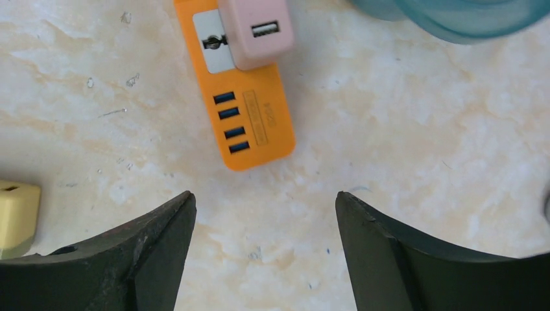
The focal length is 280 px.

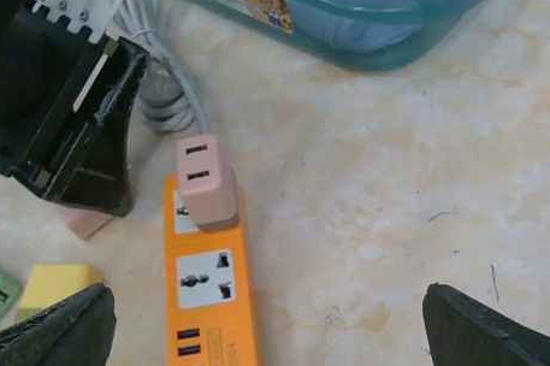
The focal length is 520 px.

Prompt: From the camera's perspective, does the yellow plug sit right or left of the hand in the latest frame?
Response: left

